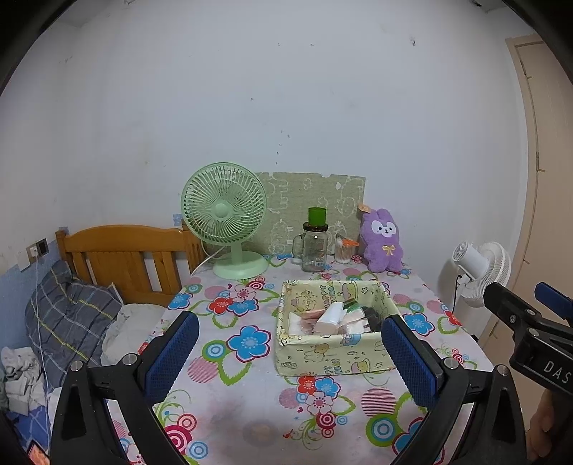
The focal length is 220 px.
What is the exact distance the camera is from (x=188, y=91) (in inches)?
21.82

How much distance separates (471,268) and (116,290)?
150.5 cm

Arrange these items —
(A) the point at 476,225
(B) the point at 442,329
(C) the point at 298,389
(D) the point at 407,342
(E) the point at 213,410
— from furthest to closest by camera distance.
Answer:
(A) the point at 476,225
(B) the point at 442,329
(C) the point at 298,389
(E) the point at 213,410
(D) the point at 407,342

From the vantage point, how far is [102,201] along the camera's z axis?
2.213 feet

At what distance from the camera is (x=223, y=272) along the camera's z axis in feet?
2.045

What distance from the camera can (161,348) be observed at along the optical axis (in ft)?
0.238

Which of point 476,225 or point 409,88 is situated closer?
point 409,88

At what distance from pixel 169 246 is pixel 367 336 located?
28.53 inches

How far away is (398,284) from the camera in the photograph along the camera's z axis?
1.893ft

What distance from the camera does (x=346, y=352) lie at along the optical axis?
28.5 cm

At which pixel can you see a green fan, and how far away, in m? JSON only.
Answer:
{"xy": [224, 211], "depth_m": 0.490}

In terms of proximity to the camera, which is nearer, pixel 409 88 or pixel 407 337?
pixel 407 337

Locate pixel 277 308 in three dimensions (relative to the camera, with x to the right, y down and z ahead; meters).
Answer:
(-0.027, 0.133, 0.489)

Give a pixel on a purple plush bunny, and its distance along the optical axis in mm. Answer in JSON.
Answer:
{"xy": [383, 241], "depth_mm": 644}

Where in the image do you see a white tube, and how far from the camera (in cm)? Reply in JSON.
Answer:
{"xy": [330, 317], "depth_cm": 33.1}

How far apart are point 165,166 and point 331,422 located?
33.09 inches

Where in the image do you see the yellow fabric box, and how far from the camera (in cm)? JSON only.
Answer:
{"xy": [333, 358], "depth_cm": 28.9}

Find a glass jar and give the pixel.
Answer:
(314, 247)

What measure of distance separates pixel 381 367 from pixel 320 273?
374 mm

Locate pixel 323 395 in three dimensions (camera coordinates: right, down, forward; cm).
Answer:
(5.2, 22.0, 27.8)

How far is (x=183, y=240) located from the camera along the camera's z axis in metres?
0.715

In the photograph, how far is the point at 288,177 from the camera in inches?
27.21
